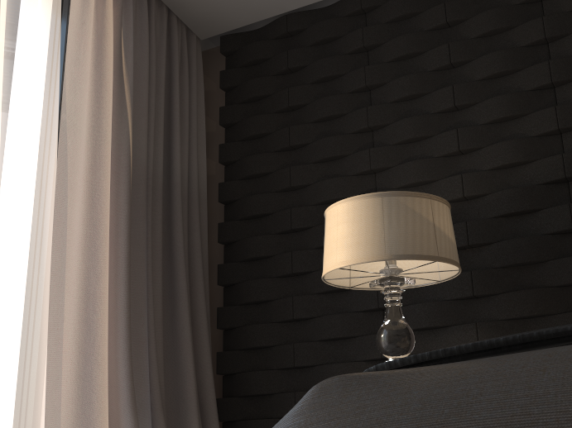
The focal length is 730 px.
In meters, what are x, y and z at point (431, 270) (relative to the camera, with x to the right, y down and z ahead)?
(0.52, 0.20, 2.56)

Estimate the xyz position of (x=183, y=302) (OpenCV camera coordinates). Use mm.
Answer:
(-423, 370, 3094)

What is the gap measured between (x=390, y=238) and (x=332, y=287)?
87 cm

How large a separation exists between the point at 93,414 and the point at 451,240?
1.34 metres

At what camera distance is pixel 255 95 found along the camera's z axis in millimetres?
3531

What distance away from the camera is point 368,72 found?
10.6 feet

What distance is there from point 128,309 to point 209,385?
0.63m

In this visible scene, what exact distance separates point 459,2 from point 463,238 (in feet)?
3.44

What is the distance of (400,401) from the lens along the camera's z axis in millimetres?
619

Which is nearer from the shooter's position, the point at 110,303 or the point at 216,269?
the point at 110,303

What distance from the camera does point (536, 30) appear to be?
285 cm

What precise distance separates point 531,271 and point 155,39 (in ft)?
6.36

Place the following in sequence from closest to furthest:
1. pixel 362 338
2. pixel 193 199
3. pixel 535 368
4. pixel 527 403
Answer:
1. pixel 527 403
2. pixel 535 368
3. pixel 362 338
4. pixel 193 199

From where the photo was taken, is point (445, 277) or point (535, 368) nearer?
point (535, 368)

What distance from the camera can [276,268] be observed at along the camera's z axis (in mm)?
3243

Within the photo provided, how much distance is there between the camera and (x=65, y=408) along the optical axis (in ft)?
8.30

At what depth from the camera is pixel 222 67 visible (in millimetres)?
3817

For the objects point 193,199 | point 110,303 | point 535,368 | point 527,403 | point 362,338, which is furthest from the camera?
point 193,199

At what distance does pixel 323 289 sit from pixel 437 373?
7.97 feet

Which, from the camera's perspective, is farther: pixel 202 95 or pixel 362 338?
pixel 202 95

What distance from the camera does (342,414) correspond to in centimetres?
65

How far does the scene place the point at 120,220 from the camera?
2.83 meters

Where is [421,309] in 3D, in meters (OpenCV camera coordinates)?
(0.53, 0.37, 2.82)
